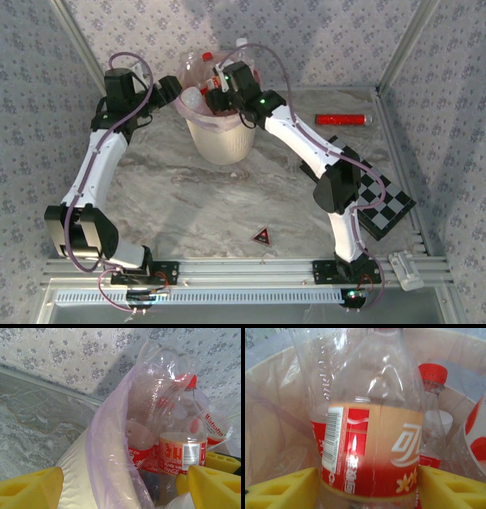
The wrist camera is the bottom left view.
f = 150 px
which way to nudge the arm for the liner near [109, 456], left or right Left
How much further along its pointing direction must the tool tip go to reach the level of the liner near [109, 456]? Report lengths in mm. About 20 millimetres
